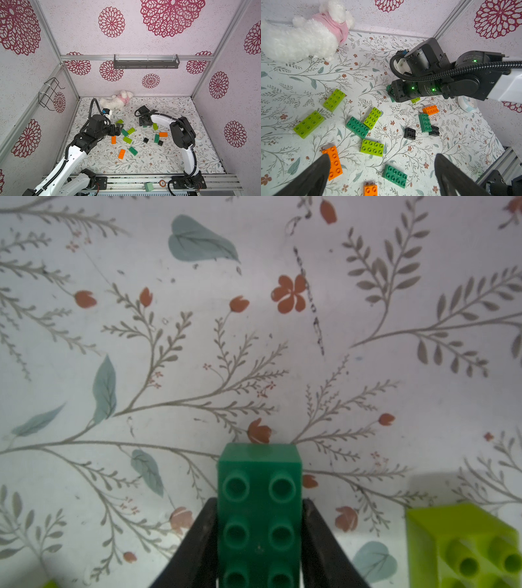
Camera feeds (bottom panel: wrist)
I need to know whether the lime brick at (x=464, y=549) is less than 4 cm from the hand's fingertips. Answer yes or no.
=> No
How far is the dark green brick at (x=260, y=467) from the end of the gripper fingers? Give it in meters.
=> 0.027 m, roughly.
